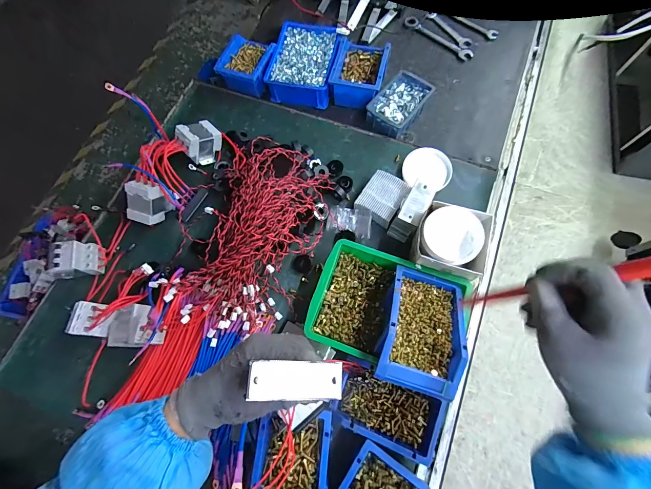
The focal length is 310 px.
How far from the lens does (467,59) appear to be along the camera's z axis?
2.503 ft

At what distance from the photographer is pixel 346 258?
578 millimetres

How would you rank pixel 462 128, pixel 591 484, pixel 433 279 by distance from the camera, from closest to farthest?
pixel 591 484 < pixel 433 279 < pixel 462 128

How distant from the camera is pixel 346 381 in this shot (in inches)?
20.11

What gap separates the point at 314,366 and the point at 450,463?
0.410m

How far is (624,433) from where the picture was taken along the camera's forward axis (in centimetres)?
22.5

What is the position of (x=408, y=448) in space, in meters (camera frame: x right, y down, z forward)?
(0.125, 0.305, 0.464)

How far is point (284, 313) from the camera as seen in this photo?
0.590 metres

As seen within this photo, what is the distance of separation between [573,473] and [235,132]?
73.6 cm

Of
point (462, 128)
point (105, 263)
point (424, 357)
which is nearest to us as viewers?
point (424, 357)

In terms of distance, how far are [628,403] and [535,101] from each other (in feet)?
2.374

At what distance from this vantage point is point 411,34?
801 mm

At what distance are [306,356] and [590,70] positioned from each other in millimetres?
945

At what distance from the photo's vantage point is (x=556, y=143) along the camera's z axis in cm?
69.0

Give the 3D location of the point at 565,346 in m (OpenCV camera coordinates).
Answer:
(0.184, 0.078, 0.238)

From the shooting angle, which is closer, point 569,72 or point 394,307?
point 394,307

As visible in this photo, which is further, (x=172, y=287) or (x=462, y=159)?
(x=462, y=159)

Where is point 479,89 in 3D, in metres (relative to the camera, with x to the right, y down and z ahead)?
(0.365, -0.367, 0.738)

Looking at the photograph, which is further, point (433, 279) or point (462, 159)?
point (462, 159)

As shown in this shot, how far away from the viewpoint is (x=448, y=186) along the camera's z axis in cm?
66.5

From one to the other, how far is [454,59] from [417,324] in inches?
26.31

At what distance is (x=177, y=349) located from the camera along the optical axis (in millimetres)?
557

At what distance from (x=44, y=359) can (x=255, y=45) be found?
80.7 cm
